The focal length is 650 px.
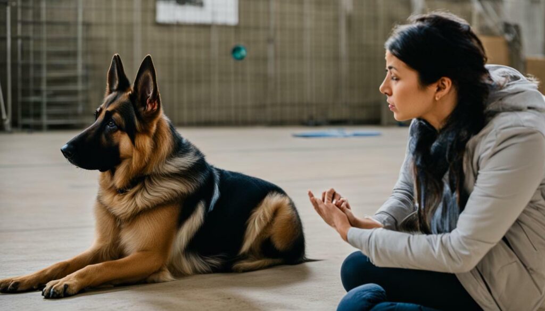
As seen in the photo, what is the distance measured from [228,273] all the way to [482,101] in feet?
5.31

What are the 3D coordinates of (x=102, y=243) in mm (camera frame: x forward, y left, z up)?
(2943, 772, -401)

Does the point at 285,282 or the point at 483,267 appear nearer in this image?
the point at 483,267

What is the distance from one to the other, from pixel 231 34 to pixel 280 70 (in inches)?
55.2

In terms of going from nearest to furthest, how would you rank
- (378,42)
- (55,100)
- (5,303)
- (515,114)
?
(515,114), (5,303), (55,100), (378,42)

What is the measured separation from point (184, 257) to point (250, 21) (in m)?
11.8

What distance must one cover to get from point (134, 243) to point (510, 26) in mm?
14334

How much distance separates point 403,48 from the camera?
191 centimetres

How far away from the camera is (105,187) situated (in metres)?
2.99

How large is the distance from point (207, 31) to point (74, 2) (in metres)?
2.78

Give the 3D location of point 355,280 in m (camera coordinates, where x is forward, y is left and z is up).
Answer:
(2.33, -0.30, -0.45)

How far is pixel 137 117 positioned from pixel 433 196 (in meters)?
1.43

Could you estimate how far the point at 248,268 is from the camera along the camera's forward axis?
3129 millimetres

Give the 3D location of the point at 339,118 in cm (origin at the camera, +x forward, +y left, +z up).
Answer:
(1520, -157, 87)

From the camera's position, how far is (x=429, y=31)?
6.07 feet

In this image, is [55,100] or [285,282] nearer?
[285,282]

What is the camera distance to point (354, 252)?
2.40 metres

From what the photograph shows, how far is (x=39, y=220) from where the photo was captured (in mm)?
4336

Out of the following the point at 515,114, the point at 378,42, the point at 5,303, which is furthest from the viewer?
the point at 378,42

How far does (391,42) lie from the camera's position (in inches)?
76.8

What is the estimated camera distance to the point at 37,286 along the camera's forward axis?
108 inches

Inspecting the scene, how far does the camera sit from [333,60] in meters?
15.1

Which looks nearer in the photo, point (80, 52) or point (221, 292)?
point (221, 292)
